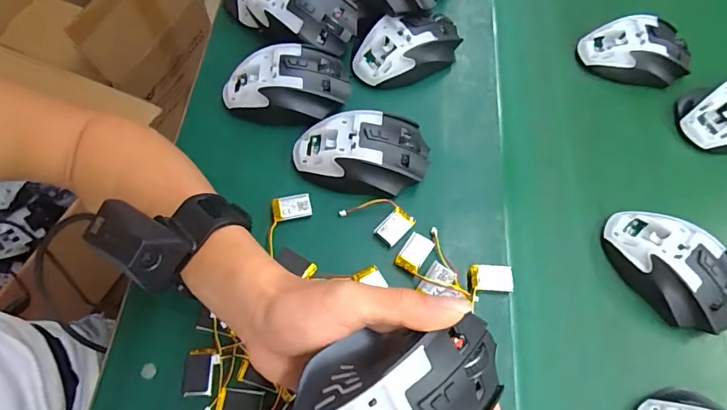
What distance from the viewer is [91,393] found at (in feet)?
1.420

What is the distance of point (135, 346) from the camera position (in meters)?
0.339

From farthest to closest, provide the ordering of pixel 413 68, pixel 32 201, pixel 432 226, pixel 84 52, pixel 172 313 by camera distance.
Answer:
pixel 84 52 → pixel 32 201 → pixel 413 68 → pixel 432 226 → pixel 172 313

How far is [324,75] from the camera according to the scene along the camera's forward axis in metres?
0.419

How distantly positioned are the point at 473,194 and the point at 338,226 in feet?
0.413

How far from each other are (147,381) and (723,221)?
51.9cm

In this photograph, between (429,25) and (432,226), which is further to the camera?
(429,25)

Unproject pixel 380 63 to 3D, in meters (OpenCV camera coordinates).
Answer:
(0.017, -0.142, 0.457)

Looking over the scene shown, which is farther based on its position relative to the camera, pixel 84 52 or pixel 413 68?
pixel 84 52

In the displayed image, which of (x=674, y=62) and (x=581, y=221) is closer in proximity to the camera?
(x=581, y=221)

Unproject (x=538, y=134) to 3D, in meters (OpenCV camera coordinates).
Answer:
(0.175, -0.070, 0.455)

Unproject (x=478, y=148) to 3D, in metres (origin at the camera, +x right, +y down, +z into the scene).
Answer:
(0.110, -0.053, 0.435)

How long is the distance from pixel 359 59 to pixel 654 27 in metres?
0.316

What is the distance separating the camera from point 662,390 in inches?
13.71

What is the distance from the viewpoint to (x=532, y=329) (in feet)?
1.192

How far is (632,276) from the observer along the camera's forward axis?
15.01 inches

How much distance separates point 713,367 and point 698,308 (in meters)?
0.048

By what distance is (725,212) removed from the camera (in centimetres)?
43.4

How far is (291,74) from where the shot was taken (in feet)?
1.334

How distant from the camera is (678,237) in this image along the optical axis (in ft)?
1.221

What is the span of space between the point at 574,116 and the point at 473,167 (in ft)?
0.436

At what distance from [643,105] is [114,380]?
1.804 ft

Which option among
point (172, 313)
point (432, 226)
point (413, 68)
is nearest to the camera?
point (172, 313)
